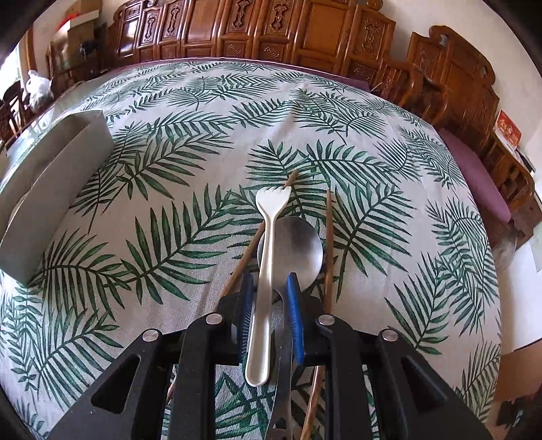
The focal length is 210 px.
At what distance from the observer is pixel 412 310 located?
0.419 ft

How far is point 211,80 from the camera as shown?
32.3 cm

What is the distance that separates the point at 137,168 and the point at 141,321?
149mm

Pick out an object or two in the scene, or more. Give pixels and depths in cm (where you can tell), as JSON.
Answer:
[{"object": "tray", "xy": [51, 190]}, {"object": "white fork", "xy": [271, 230], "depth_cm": 13.1}, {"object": "metal spoon", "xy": [301, 247], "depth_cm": 13.5}]

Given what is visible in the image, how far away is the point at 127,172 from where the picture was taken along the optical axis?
17.2 cm

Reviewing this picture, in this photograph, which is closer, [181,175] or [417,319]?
[417,319]

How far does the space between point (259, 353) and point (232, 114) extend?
262 millimetres

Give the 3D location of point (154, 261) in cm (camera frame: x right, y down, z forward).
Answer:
(-8.1, 2.3, 12.9)

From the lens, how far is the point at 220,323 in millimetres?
75

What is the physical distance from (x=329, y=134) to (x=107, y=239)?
0.866 ft

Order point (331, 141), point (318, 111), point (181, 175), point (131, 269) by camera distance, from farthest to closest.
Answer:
point (318, 111) > point (331, 141) > point (181, 175) > point (131, 269)

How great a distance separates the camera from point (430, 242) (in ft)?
0.544

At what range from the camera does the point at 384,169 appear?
0.701ft

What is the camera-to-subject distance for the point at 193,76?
336 millimetres

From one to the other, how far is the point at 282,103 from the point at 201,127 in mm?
135

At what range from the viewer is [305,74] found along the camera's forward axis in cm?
39.3

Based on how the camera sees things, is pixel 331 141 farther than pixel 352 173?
Yes

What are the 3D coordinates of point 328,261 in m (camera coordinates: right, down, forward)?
(0.041, 0.023, 0.141)
